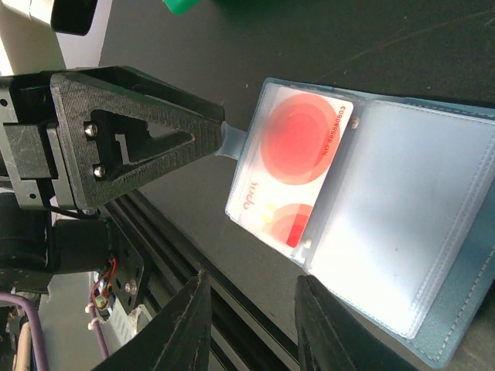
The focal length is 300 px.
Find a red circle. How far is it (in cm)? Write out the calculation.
Pixel: (299, 143)
Edge pixels: (285, 182), (316, 95)
Size in pixels = √((316 − 285)² + (182 − 95)²) = 92 px
Physical size ≈ 5.3 cm
Distance from the camera = focal length × physical size / size in pixels = 300 × 5.3 / 92 = 17.3 cm
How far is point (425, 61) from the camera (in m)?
0.141
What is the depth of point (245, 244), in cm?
21.6
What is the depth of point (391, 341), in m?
0.139
